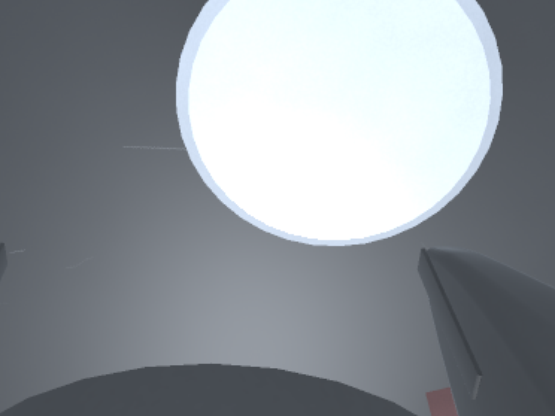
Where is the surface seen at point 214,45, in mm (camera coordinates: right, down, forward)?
(-16, -41, 173)

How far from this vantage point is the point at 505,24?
20.4 cm

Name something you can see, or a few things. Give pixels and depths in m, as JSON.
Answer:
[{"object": "can", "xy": [339, 88], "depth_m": 0.177}]

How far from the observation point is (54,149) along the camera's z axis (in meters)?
0.223

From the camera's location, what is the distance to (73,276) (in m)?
0.243

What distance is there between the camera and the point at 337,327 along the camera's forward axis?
24.9cm

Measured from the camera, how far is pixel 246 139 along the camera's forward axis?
184 mm

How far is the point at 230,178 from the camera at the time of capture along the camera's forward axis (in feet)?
0.618

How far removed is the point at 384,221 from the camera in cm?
19.3

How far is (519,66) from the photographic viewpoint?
20.9cm
